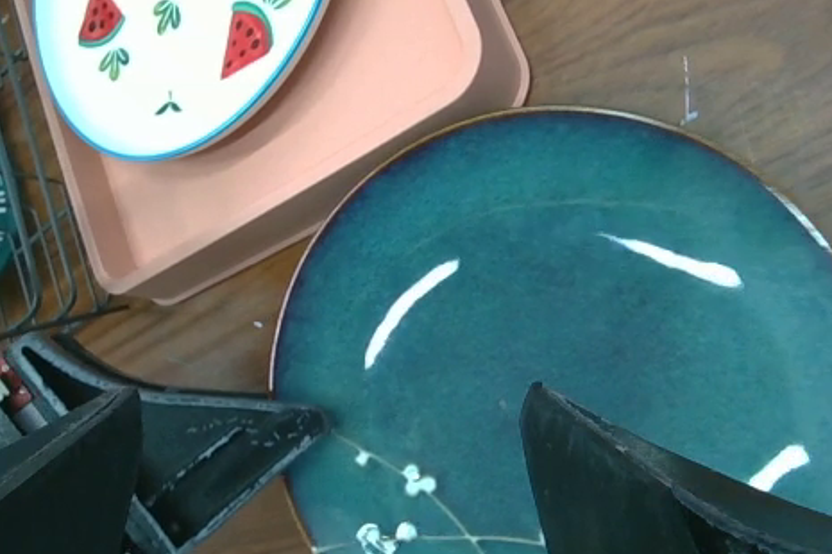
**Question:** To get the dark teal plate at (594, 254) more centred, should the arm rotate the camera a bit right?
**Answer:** yes

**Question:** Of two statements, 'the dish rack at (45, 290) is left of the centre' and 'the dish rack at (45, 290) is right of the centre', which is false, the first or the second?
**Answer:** the second

